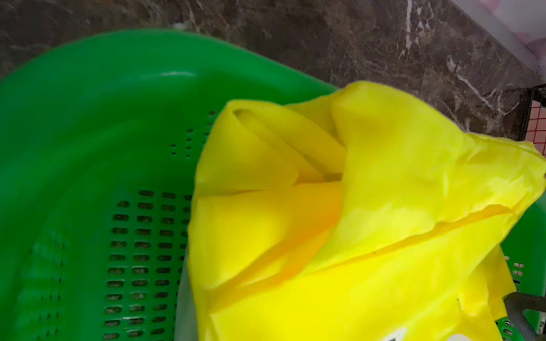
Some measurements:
camera proximity the spot at [367, 28] vs the spot at [436, 89]: spot at [367, 28]
depth reading for the spot at [98, 126] (millimeters): 114
the spot at [231, 68] z-depth (millimeters): 120
lens-to-spot at [63, 112] distance (millimeters): 100
